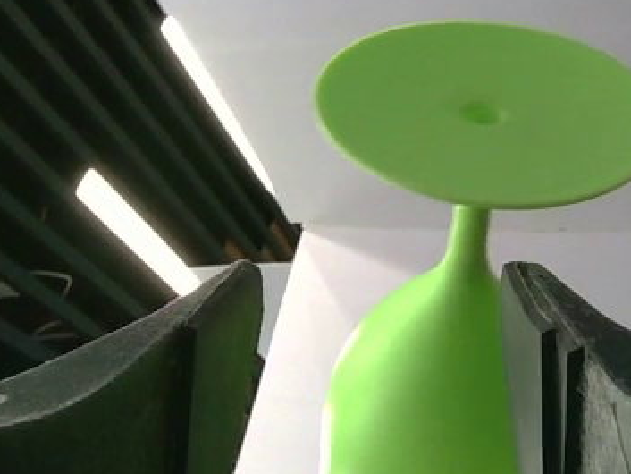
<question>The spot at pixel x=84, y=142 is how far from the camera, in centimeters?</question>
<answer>That's 232.3 cm.</answer>
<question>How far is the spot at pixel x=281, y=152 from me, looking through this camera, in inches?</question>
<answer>About 42.2 in from the camera.</answer>
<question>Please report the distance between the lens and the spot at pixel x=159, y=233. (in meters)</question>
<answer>It's roughly 2.721 m from the lens.</answer>
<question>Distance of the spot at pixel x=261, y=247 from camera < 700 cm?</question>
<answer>Yes.</answer>
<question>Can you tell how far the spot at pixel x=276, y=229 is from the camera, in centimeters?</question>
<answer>Estimated at 339.9 cm.</answer>
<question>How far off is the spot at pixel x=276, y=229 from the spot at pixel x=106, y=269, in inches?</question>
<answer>About 42.9 in apart.</answer>
